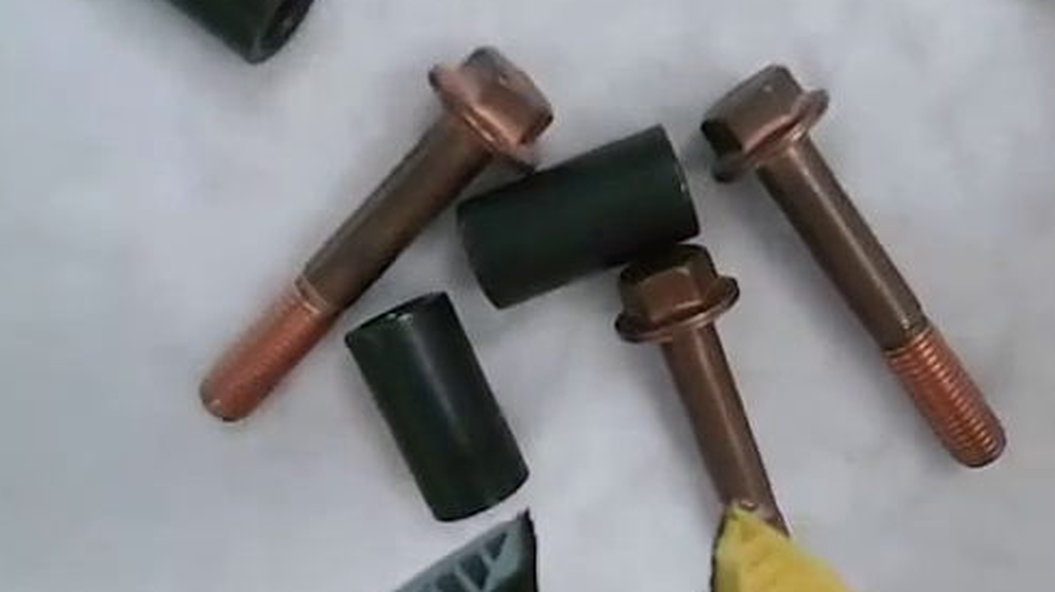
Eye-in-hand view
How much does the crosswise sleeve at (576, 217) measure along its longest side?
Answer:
3.7 centimeters
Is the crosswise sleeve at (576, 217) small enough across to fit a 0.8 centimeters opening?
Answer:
No
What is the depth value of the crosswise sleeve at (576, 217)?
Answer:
15.4 centimeters
